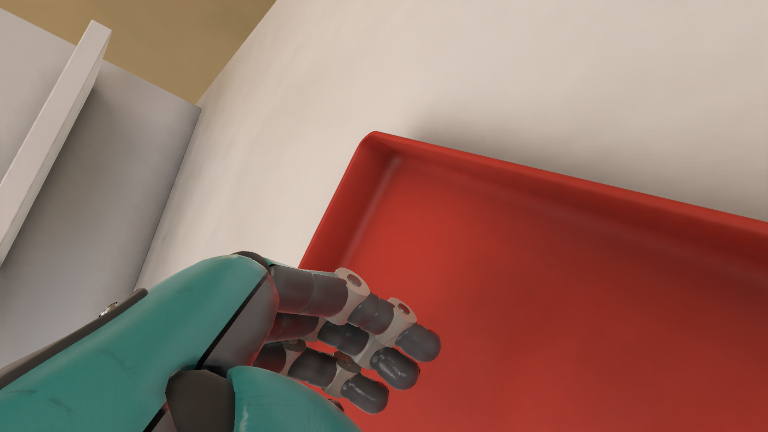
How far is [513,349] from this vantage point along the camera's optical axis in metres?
0.134

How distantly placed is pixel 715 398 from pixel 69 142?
0.801 m

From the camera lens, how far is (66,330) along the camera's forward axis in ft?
2.004

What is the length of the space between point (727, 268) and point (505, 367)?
63 millimetres

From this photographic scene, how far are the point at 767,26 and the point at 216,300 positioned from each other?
0.147 meters

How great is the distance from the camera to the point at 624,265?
0.118m

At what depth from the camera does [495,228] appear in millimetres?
158

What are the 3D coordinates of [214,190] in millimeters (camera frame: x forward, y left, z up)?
(512, 195, 29)

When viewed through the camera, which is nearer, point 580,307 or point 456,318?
point 580,307

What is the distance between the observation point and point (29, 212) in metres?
0.615

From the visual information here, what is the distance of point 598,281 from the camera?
0.122 meters

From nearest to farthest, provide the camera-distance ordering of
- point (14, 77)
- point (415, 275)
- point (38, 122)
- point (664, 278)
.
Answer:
point (664, 278) → point (415, 275) → point (38, 122) → point (14, 77)

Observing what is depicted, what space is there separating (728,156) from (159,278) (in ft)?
1.956

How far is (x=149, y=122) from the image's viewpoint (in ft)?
2.450

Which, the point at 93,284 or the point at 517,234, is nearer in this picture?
the point at 517,234

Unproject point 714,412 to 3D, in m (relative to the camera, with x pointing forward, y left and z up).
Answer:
(0.093, -0.069, -0.041)

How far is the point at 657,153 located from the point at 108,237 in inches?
28.93

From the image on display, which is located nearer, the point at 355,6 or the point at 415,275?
the point at 415,275

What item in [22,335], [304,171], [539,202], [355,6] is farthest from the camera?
[22,335]

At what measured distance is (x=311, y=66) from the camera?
0.401m

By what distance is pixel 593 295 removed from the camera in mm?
122

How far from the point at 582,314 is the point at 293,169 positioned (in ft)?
0.851

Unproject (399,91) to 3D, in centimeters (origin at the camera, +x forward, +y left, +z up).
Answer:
(25.6, -0.9, 7.2)
